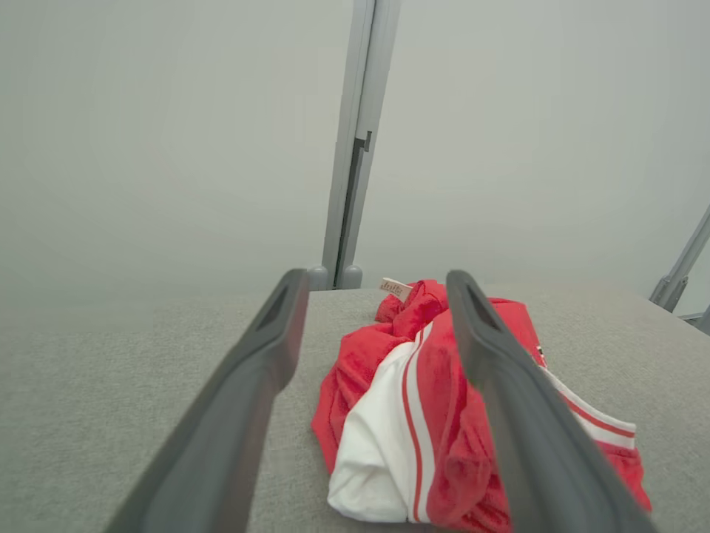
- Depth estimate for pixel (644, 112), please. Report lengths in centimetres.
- From the lens, pixel (644, 112) is about 71.6 cm away.
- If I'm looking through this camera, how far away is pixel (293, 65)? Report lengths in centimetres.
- Relative to the camera, pixel (293, 65) sits at a depth of 53.5 cm.
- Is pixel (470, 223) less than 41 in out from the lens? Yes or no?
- Yes
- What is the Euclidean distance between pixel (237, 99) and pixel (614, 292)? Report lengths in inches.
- distance from pixel (237, 99) to pixel (614, 292) is roughly 25.7 in
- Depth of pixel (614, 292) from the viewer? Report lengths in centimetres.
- Measured from the camera, pixel (614, 292) is 53.2 cm away.
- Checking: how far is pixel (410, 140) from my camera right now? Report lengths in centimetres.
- Seen from the camera, pixel (410, 140) lies at a depth of 63.3 cm.
